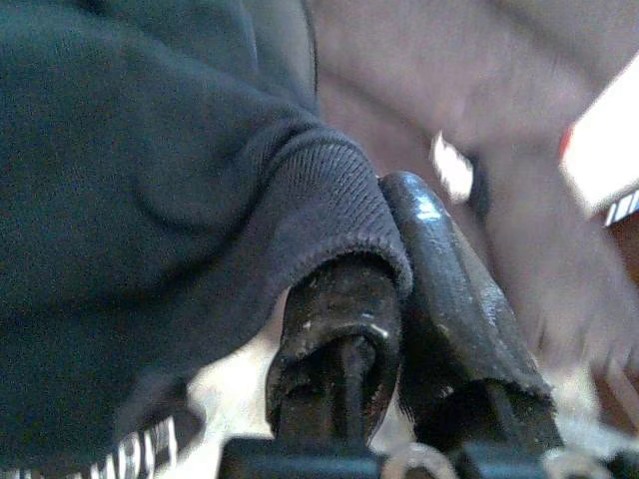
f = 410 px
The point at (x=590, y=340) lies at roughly 71cm from the camera.
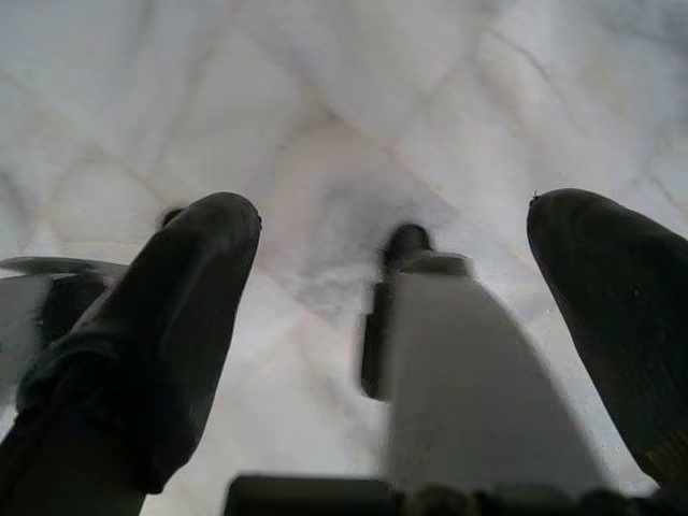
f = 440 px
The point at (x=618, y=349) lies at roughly 7cm from the camera.
